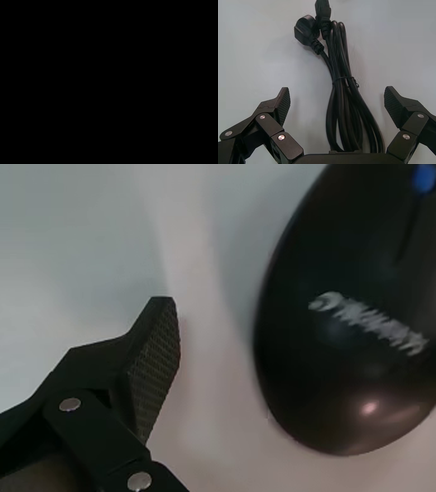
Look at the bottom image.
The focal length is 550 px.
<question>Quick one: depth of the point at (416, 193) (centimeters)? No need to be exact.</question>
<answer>14 centimeters</answer>
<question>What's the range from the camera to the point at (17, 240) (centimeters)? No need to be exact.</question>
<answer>16 centimeters</answer>
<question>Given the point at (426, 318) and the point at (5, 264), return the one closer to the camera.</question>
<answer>the point at (426, 318)</answer>
